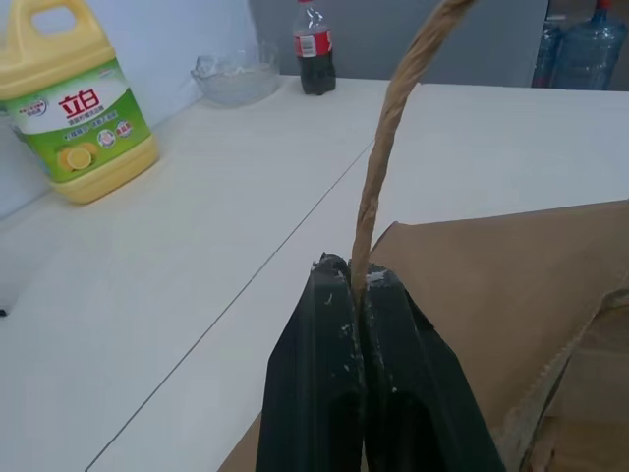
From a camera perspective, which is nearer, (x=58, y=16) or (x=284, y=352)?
(x=284, y=352)

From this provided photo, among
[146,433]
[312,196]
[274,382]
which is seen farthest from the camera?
[312,196]

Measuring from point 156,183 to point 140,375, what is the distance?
0.301m

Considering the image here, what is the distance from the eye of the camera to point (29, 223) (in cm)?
50.0

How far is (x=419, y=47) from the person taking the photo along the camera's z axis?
66mm

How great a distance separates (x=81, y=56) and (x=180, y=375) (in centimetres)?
38.5

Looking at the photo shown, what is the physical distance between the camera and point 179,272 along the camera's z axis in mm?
376

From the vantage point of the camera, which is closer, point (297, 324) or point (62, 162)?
point (297, 324)

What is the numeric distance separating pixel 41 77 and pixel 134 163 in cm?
14.3

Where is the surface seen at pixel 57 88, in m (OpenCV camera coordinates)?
(-0.287, -0.167, 0.430)

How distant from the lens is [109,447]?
0.843 feet

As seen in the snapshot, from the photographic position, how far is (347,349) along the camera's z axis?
0.203 feet

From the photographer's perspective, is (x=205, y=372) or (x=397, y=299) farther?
(x=205, y=372)

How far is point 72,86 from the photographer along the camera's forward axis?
44.0 centimetres

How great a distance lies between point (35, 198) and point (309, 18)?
47.8cm

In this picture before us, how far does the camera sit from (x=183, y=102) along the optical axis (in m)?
0.700

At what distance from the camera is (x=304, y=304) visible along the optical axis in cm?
7.3

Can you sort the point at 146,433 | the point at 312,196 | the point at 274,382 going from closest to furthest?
the point at 274,382 < the point at 146,433 < the point at 312,196

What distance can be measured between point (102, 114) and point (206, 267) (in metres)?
0.258

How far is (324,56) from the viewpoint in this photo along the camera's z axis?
0.614m

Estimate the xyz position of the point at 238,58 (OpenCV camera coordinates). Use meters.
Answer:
(-0.147, -0.348, 0.750)

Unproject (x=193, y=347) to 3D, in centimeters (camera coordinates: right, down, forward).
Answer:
(-9.6, 8.7, 30.8)

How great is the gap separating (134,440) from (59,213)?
37.0cm
